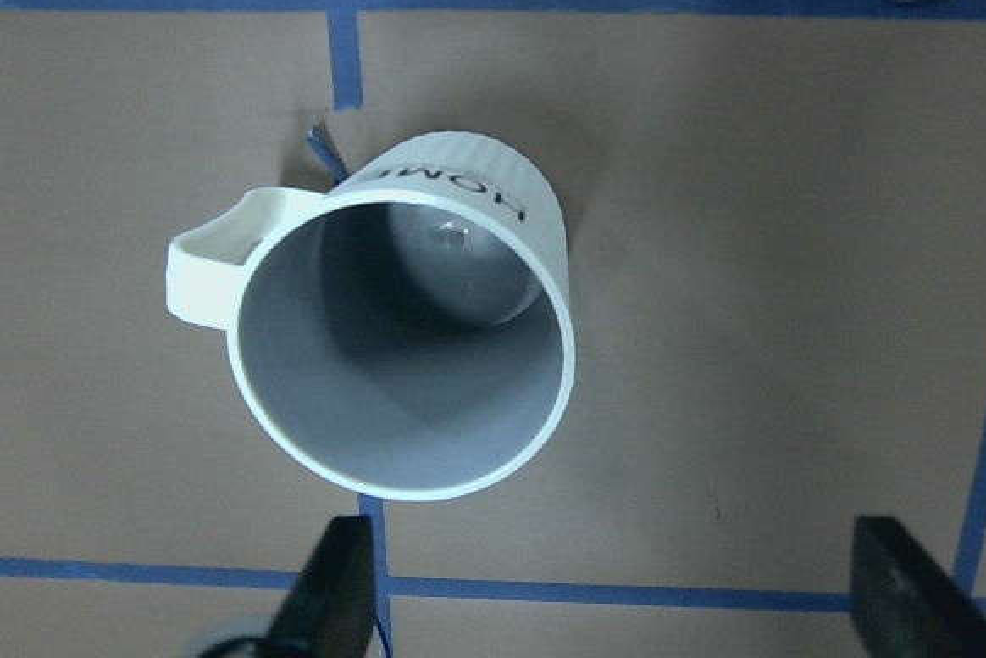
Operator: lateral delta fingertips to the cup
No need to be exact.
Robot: left 63mm
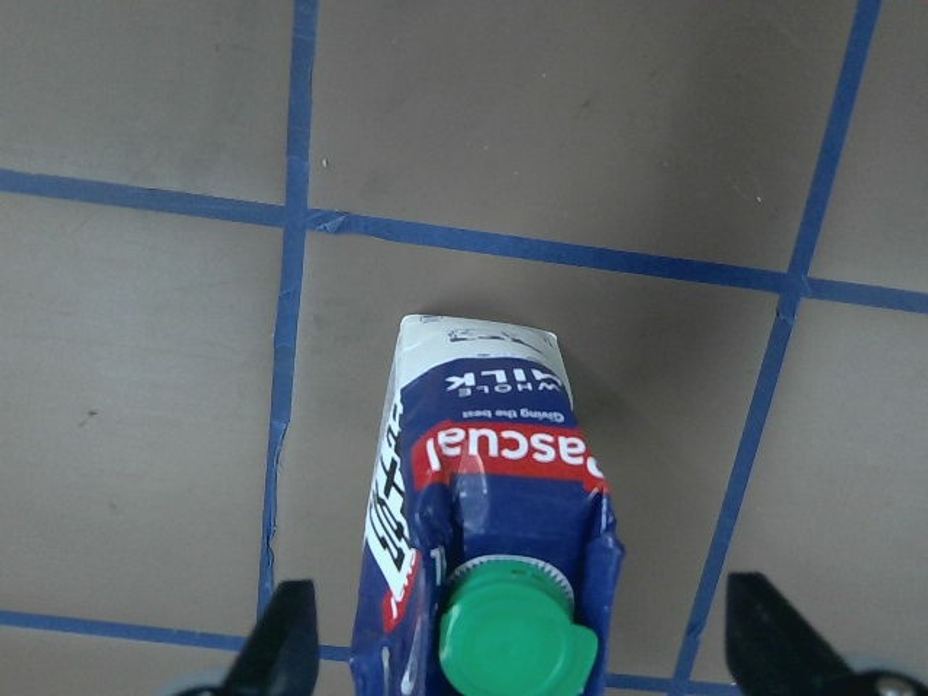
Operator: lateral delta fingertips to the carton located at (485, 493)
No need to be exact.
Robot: left 8mm
